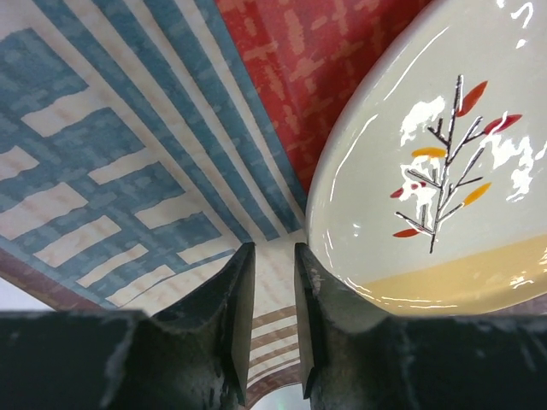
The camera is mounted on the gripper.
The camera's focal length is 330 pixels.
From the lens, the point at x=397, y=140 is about 0.119 m away.
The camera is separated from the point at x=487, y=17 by 0.094 m.
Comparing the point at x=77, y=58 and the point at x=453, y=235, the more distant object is the point at x=453, y=235.
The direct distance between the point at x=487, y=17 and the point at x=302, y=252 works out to 0.093 m.
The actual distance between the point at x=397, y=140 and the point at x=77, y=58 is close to 0.103 m.
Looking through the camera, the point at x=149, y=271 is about 0.157 m away.
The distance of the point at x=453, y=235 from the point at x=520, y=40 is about 0.094 m.
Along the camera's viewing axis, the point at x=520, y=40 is 0.101 m out.
